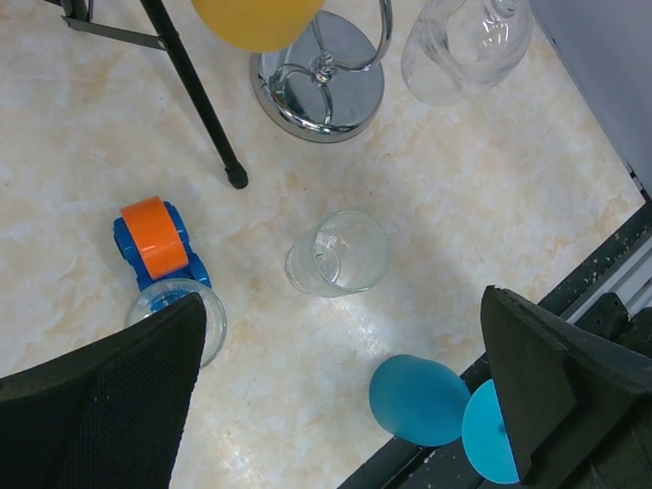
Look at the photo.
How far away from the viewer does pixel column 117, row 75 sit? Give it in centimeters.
45.5 centimeters or so.
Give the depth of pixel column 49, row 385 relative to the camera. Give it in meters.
Depth: 0.078 meters.
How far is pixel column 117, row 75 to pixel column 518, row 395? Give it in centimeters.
Just about 46.3 centimeters.
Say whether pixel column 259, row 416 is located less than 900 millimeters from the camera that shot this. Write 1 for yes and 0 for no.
1
